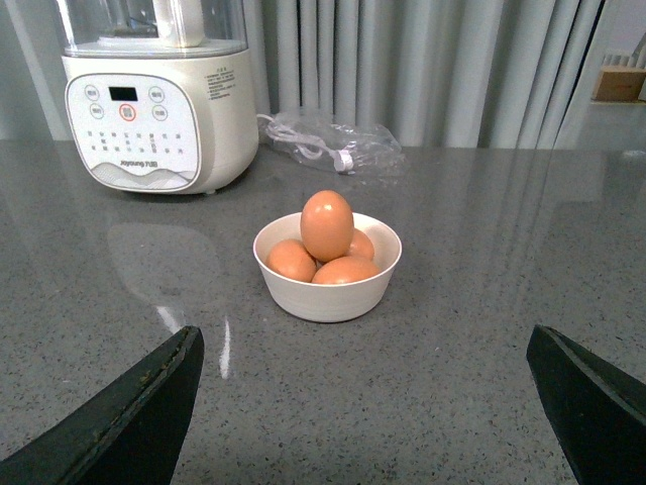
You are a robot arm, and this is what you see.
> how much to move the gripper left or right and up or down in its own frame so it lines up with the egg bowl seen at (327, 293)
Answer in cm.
Left 0.6 cm / down 9.6 cm.
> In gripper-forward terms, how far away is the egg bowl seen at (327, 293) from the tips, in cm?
~14.8 cm.
